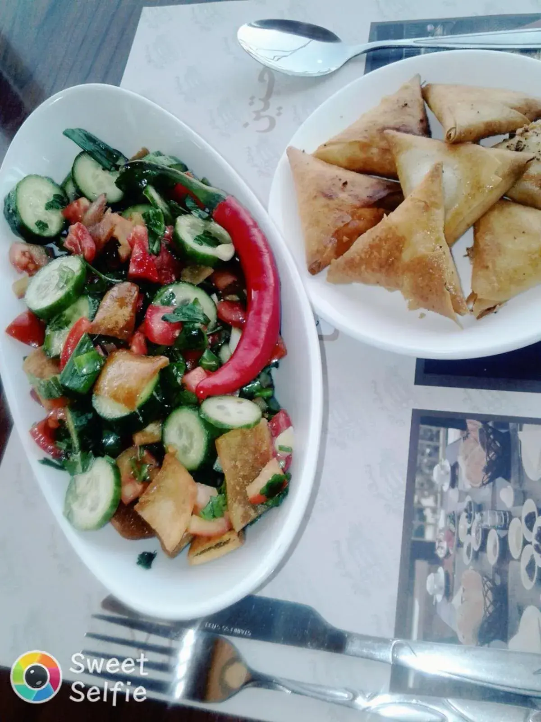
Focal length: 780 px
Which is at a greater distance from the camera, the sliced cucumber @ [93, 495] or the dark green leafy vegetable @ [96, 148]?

The dark green leafy vegetable

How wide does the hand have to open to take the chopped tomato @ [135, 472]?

1.8 centimeters

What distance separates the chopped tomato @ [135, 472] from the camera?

39.7 centimeters

